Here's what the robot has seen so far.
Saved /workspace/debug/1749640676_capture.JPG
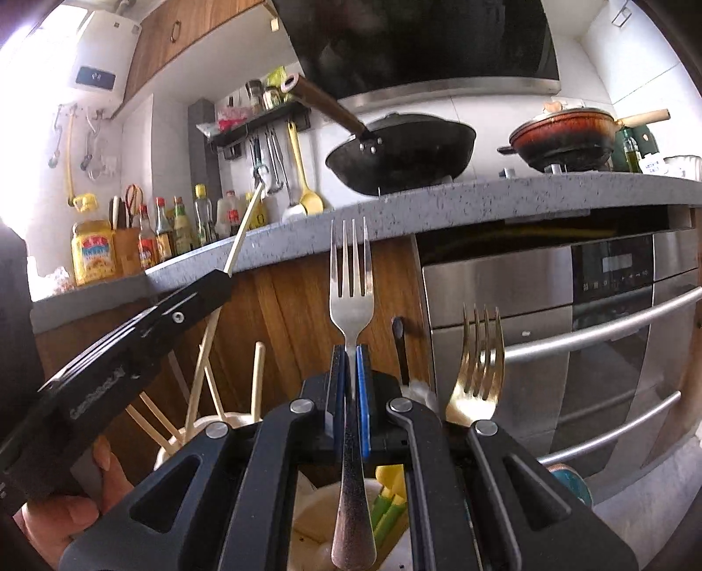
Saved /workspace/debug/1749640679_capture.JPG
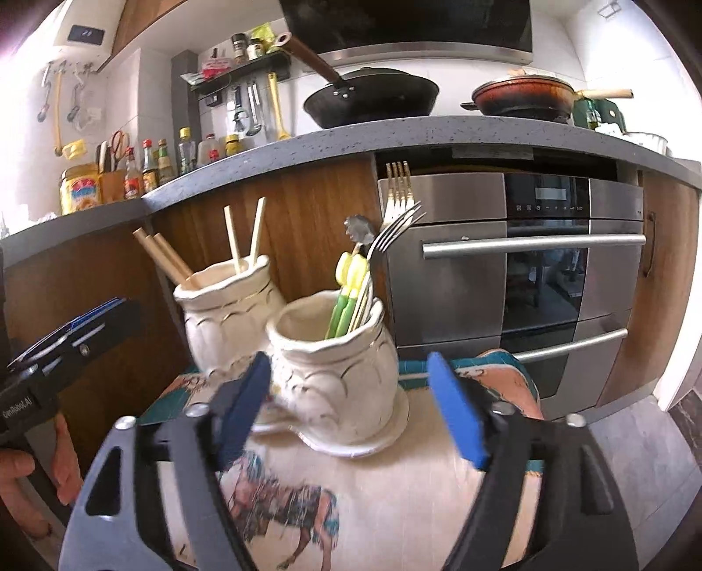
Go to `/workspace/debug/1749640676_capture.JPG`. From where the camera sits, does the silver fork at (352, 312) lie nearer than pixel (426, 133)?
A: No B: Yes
B
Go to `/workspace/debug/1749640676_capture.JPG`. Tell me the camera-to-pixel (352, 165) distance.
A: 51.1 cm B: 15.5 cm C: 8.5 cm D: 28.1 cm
A
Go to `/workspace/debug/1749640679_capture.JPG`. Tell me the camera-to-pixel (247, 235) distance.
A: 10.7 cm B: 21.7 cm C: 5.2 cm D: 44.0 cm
D
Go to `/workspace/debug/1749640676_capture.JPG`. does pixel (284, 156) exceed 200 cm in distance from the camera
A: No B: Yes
A
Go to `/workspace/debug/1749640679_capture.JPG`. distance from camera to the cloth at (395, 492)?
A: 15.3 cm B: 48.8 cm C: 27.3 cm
A
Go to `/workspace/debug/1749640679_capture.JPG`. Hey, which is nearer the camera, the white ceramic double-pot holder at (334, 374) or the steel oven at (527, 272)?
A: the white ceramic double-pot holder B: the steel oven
A
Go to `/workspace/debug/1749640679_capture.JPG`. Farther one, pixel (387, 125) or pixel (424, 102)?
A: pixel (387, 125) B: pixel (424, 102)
B
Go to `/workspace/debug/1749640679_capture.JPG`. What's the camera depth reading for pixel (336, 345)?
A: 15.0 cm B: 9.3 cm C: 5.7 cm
A
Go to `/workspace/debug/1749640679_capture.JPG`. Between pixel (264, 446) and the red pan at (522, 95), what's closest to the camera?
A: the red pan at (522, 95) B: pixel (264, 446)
B
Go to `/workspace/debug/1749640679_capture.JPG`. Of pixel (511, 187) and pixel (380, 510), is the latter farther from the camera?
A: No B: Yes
A
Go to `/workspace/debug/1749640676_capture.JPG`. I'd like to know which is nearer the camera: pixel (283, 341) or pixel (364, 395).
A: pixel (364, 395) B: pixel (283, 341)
A
